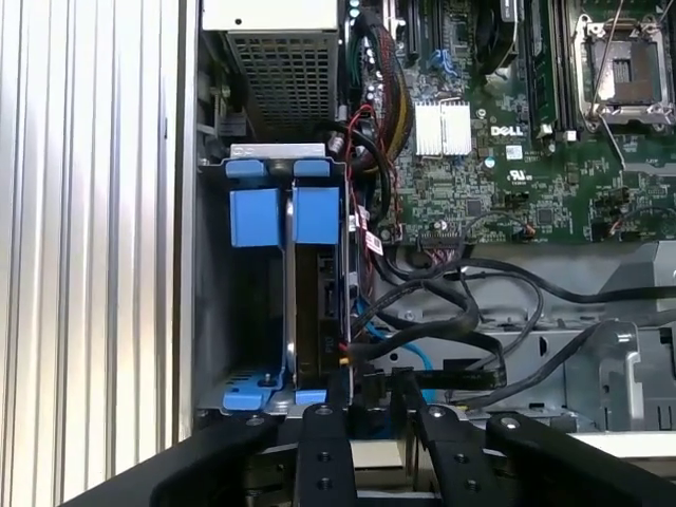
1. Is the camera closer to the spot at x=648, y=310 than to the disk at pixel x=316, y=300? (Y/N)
N.
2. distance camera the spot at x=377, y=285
33.3cm.
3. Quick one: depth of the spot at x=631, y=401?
18.4cm.
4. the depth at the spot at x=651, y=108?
33.8cm.
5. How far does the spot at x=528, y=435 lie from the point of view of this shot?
9.3cm.
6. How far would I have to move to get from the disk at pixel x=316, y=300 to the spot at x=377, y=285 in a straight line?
14.5cm.
